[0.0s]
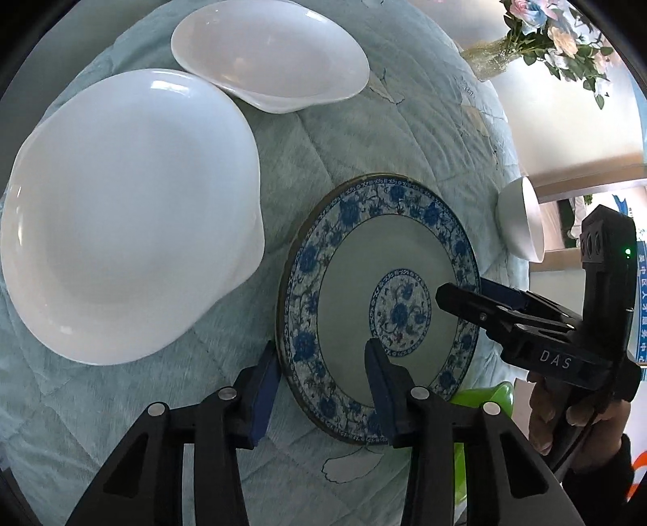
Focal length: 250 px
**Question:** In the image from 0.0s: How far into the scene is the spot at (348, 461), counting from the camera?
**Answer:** Approx. 13.0 cm.

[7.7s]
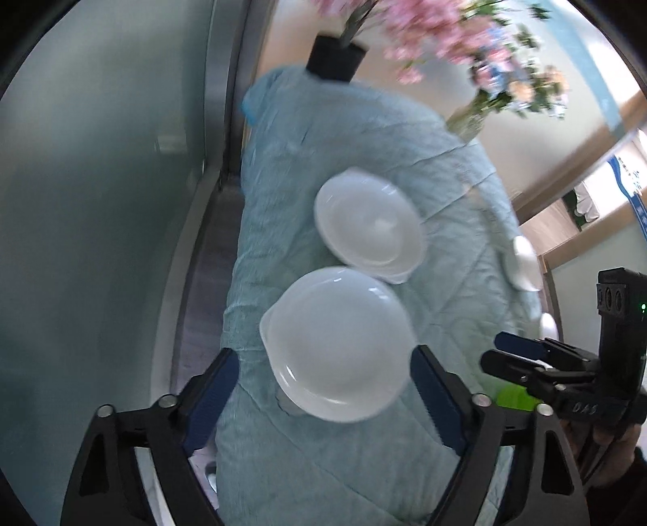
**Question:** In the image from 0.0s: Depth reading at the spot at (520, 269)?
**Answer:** Approx. 29.2 cm.

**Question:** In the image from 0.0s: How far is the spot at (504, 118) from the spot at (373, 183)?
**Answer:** Approx. 57.3 cm.

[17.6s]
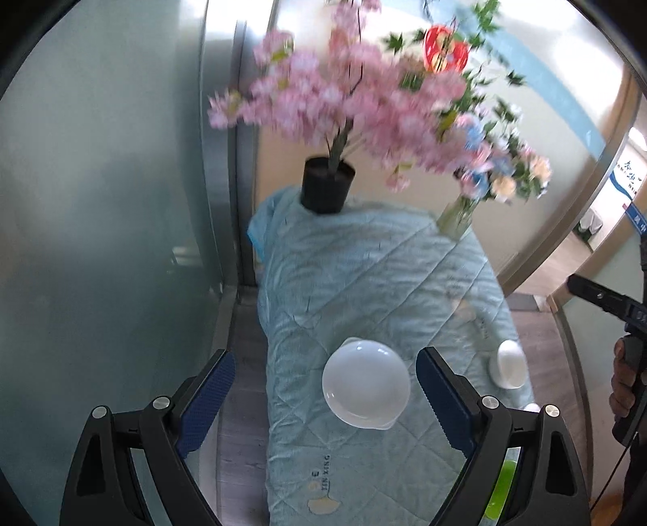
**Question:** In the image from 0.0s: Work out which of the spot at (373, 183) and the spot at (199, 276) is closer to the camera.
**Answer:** The spot at (199, 276).

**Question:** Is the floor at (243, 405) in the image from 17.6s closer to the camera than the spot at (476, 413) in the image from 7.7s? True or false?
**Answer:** False.

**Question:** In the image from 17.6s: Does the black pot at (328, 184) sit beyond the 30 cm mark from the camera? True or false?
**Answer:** True.

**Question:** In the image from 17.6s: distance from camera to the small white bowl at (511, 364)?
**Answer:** Approx. 44.5 cm.

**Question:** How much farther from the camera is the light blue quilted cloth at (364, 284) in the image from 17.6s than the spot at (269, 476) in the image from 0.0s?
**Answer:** 39.4 cm.

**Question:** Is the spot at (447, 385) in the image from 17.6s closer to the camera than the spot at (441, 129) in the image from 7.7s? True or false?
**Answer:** True.

